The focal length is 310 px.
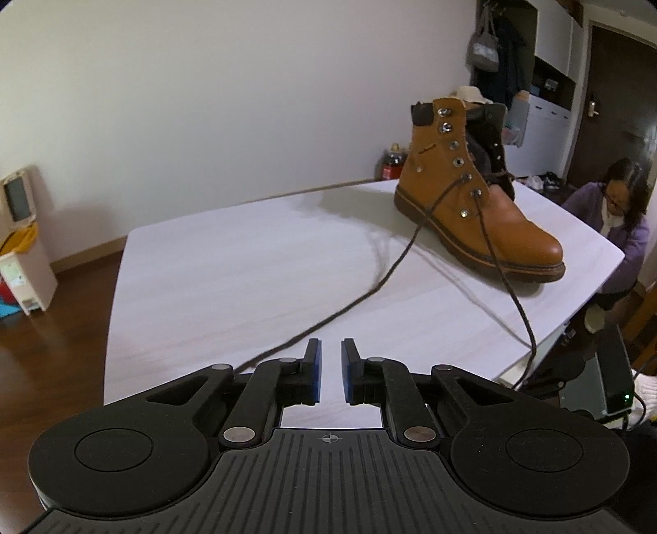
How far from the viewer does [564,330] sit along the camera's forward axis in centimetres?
49.1

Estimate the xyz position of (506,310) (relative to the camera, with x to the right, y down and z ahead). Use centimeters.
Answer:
(19.8, 4.4, 29.9)

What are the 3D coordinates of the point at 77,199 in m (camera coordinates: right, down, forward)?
(-1.394, -0.396, 1.247)

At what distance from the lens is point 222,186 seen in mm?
1659

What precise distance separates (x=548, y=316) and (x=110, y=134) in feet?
5.90

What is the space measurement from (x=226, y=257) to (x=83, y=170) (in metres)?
1.53

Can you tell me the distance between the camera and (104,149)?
1.19m

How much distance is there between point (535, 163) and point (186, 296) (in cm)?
317.7

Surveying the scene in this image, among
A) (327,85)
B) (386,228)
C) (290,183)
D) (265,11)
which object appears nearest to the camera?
(386,228)

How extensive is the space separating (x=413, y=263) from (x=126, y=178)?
162.6 centimetres

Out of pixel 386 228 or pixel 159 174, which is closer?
pixel 386 228

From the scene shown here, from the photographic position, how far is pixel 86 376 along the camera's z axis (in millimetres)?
885

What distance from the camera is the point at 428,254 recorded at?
379 mm

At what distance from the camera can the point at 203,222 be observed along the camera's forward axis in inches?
17.06

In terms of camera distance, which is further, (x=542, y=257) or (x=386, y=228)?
(x=386, y=228)

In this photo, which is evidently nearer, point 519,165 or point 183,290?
point 183,290

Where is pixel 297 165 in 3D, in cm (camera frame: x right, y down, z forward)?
(-18.7, -64.7, 179.9)

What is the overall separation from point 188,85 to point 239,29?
39.3cm

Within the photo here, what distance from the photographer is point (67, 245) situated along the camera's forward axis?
1.34 m

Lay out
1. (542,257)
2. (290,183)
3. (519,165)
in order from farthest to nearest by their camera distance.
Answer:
(519,165), (290,183), (542,257)

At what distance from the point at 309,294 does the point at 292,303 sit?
0.072 ft

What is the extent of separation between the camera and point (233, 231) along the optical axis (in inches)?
16.31

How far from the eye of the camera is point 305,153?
69.66 inches
